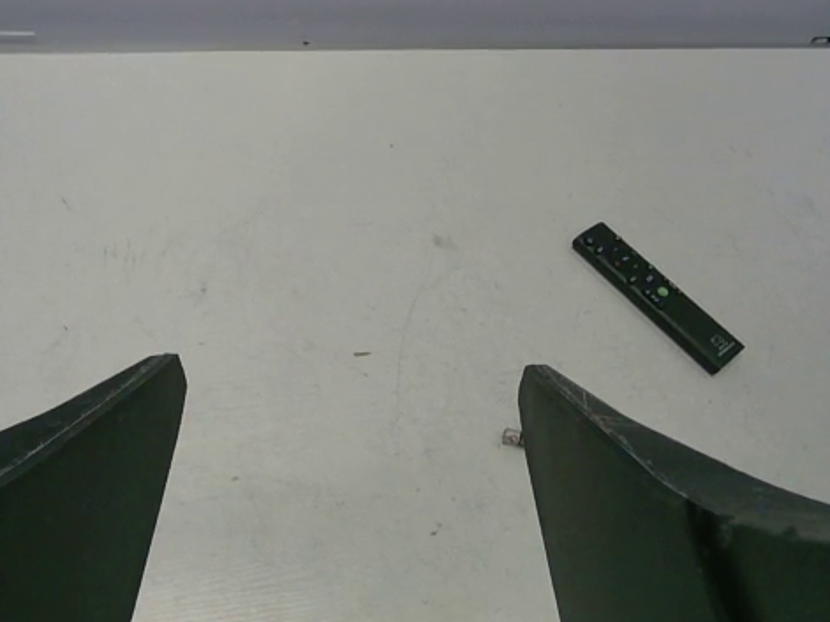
Query: What would the slim black remote measure tip to tip (centimetres)? Return JSON.
Result: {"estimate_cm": 14.7}
Query: From the camera, how far is the slim black remote (centimetres)? Return JSON.
Result: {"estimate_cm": 56.8}
